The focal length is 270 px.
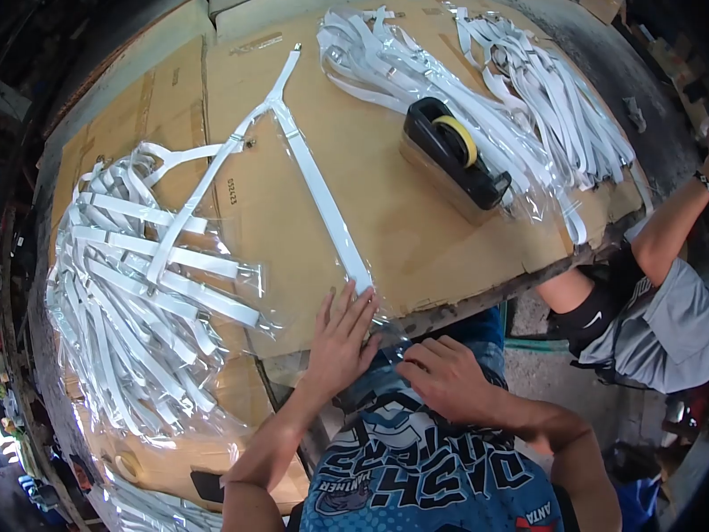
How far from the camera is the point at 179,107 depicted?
480mm

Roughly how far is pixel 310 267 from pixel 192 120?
1.448 feet

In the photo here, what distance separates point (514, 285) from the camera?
1.326 feet

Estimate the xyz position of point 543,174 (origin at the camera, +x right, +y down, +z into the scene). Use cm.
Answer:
(35.7, -17.3, 40.2)

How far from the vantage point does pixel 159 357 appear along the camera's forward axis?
1.255 ft

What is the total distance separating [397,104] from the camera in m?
0.44

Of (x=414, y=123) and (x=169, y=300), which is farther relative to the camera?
(x=169, y=300)

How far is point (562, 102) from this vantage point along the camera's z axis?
1.267 ft

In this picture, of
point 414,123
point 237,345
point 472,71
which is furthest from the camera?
point 472,71

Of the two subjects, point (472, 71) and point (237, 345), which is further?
point (472, 71)

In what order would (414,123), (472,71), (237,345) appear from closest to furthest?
(414,123) < (237,345) < (472,71)

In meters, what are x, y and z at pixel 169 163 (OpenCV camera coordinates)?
(-0.390, -0.222, 0.453)

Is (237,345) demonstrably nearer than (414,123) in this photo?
No

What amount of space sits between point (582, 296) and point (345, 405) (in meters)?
0.57

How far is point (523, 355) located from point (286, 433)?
3.901ft

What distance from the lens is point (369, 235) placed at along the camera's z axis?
0.43 m

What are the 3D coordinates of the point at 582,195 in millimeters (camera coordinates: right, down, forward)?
(482, -149, 409)

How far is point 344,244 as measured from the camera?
1.362 ft

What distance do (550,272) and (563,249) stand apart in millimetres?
52

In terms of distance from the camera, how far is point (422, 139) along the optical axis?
0.37 m

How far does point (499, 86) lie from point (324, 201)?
457mm

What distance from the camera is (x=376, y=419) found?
345mm

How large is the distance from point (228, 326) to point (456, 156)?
17.41 inches
